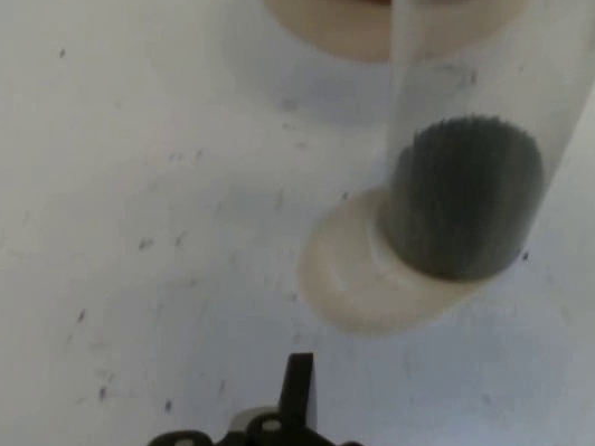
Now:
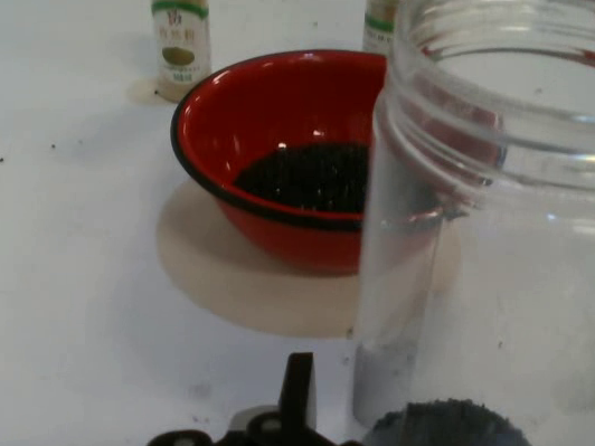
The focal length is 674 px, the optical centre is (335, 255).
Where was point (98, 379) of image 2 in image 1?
[211, 94]
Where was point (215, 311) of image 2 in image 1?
[301, 40]
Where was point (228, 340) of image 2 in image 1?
[312, 66]
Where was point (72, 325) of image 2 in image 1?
[187, 49]
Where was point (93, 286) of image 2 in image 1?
[202, 15]
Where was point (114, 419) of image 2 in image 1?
[225, 125]
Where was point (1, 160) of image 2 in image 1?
out of view
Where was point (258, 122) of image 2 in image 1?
out of view
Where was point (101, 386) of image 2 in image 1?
[213, 99]
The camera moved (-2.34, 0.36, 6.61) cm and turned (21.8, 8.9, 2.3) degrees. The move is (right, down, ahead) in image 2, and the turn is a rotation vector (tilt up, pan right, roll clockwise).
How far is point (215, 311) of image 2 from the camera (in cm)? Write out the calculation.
Same point in image 1: (301, 40)
Lens distortion: small
Corrected for the turn = (301, 40) rotated by (-21.8, -8.9, -2.3) degrees = (194, 306)
Parallax in x = 194 - 215 = -21 px
Pixels from centre = 194 - 335 = -141 px
Depth = (focal length * move right - pixels from centre * move ahead) / parallax = (674 * (-2.34) - (-141) * 6.61) / (-21) = (-1577.16 - (-932.01)) / (-21) = -645.15 / (-21) = 30.7 cm
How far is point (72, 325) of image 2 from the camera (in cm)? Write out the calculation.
Same point in image 1: (187, 49)
Lens distortion: small
Corrected for the turn = (187, 49) rotated by (-21.8, -8.9, -2.3) degrees = (77, 317)
Parallax in y = 317 - 325 = -8 px, too small to triangulate
Estimated depth ~ 29.8 cm
